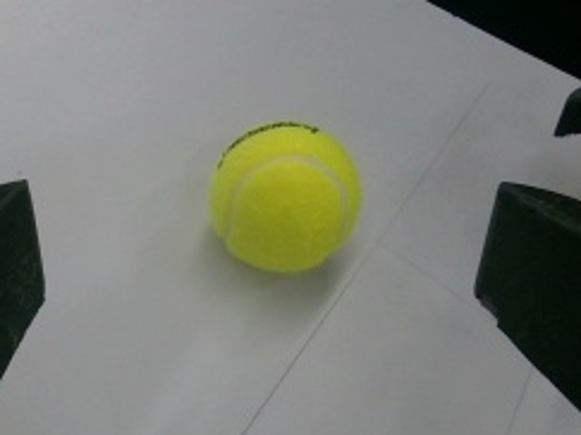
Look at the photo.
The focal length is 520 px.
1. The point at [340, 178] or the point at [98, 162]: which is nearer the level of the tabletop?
The point at [98, 162]
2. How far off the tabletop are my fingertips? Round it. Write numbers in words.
Twelve centimetres
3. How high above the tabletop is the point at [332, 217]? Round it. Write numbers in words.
Five centimetres
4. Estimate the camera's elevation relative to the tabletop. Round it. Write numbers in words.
Twenty centimetres
